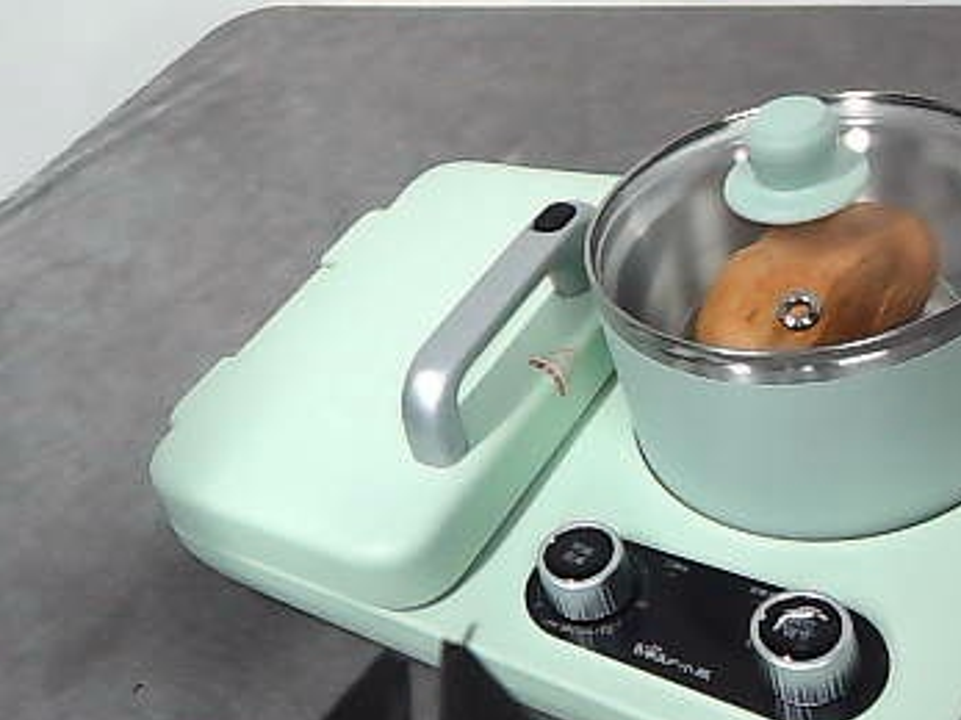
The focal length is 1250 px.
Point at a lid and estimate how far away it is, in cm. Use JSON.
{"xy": [793, 159], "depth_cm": 42.1}
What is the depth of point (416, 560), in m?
0.479
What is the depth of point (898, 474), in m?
0.431
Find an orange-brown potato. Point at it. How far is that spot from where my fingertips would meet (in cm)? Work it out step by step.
Where the fingertips would meet: pixel (428, 691), depth: about 12.3 cm
Orange-brown potato: pixel (868, 258), depth: about 43.6 cm
Ahead = object depth - fingertip depth = 43.6 - 12.3 = 31.3 cm
Right of the fingertips: about 15.6 cm
Down from the fingertips: about -7.6 cm
Straight-line distance = sqrt(ahead^2 + right^2 + down^2) = sqrt(31.3^2 + 15.6^2 + (-7.6)^2) = 35.8 cm
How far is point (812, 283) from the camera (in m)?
0.432
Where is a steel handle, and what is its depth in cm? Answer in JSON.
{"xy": [546, 250], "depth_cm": 51.8}
